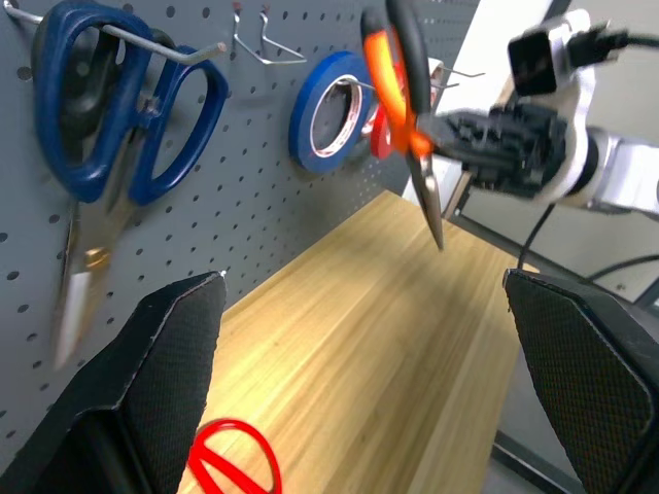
<question>Give me the range from the camera to the point at column 14, row 242. Answer in cm. Round it.</question>
<answer>Seen from the camera, the point at column 14, row 242 lies at a depth of 20 cm.</answer>
<question>Give me the range from the camera to the point at column 179, row 302. Answer in cm. Round it.</question>
<answer>Seen from the camera, the point at column 179, row 302 lies at a depth of 8 cm.</answer>
<question>Give me the range from the camera to the point at column 324, row 414. Answer in cm. Round it.</question>
<answer>Seen from the camera, the point at column 324, row 414 lies at a depth of 35 cm.</answer>
<question>Give me the range from the camera to the point at column 472, row 318. Answer in cm. Round it.</question>
<answer>Seen from the camera, the point at column 472, row 318 lies at a depth of 49 cm.</answer>
<question>Give me the range from the camera to the point at column 579, row 148. Answer in cm. Round it.</question>
<answer>Seen from the camera, the point at column 579, row 148 lies at a depth of 29 cm.</answer>
